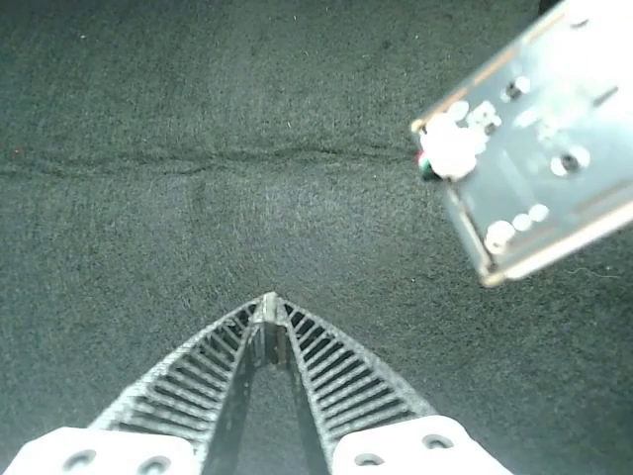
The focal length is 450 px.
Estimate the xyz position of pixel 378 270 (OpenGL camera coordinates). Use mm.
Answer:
(23, -13, -168)

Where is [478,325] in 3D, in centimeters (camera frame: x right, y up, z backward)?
(5.6, -3.1, -15.7)

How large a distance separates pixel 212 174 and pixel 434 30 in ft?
0.405

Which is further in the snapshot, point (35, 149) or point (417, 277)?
point (35, 149)

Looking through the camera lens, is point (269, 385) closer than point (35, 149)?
Yes

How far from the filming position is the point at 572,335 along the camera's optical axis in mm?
152

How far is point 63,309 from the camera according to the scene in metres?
0.180

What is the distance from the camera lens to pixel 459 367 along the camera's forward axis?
0.499 ft

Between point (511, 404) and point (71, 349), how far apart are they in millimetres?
160

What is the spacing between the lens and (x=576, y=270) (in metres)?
0.160

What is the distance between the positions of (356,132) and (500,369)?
0.110 meters

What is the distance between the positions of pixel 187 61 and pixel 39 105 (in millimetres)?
78

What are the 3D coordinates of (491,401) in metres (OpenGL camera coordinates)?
(0.057, -0.054, -0.147)

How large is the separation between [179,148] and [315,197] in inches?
2.74

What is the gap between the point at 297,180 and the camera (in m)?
0.191

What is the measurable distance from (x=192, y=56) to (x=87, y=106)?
0.057 meters

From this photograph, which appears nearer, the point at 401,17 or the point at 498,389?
the point at 498,389

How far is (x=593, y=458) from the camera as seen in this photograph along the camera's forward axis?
140 mm

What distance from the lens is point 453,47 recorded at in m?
0.205

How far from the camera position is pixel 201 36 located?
0.749ft

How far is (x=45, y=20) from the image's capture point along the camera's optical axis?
9.75 inches
